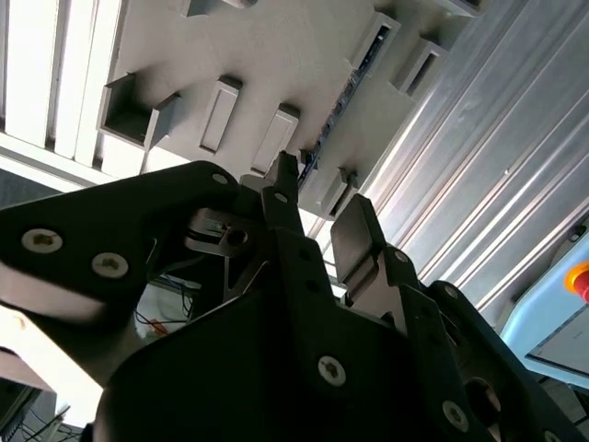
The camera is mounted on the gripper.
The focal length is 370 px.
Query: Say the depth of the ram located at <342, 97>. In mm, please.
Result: The depth is 264 mm.
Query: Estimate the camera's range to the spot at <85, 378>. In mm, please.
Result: 62 mm from the camera.
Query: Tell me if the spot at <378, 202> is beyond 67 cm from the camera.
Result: No
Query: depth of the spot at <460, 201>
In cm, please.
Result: 31.6 cm.
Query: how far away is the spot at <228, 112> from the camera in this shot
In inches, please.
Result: 10.5 in or so.
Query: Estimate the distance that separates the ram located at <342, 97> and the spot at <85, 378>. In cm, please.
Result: It's about 24.4 cm.
